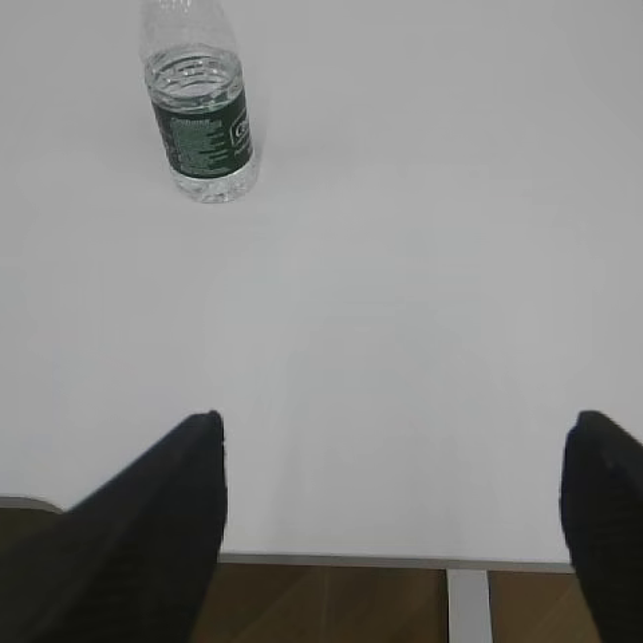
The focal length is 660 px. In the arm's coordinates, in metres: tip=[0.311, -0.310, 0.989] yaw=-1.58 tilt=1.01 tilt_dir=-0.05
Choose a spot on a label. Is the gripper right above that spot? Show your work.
Label: at (209, 146)
Where the gripper would land: (352, 615)
Offset right in the picture ≈ -0.100 m
Offset up in the picture ≈ 0.278 m
Picture right, in the arm's axes = (cos(yaw), sin(yaw)) = (cos(-1.58), sin(-1.58)) = (-0.009, -1.000)
Picture up, in the arm's axes = (-sin(yaw), cos(yaw)) = (1.000, -0.009)
Move = offset right * picture right + offset up * picture up = -0.100 * (-0.009, -1.000) + 0.278 * (1.000, -0.009) = (0.279, 0.097) m
Goal = tip + move = (0.311, -0.310) + (0.279, 0.097) = (0.590, -0.213) m
Distance to move = sqrt(0.279^2 + 0.097^2) = 0.295 m
Lined up (within 0.02 m)? 0.295 >= 0.02, so no
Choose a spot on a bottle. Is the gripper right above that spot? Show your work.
Bottle: at (188, 50)
Where the gripper would land: (352, 615)
Offset right in the picture ≈ -0.106 m
Offset up in the picture ≈ 0.298 m
Picture right, in the arm's axes = (cos(yaw), sin(yaw)) = (cos(-1.58), sin(-1.58)) = (-0.009, -1.000)
Picture up, in the arm's axes = (-sin(yaw), cos(yaw)) = (1.000, -0.009)
Move = offset right * picture right + offset up * picture up = -0.106 * (-0.009, -1.000) + 0.298 * (1.000, -0.009) = (0.299, 0.103) m
Goal = tip + move = (0.311, -0.310) + (0.299, 0.103) = (0.610, -0.207) m
Distance to move = sqrt(0.299^2 + 0.103^2) = 0.316 m
Lined up (within 0.02 m)? 0.316 >= 0.02, so no
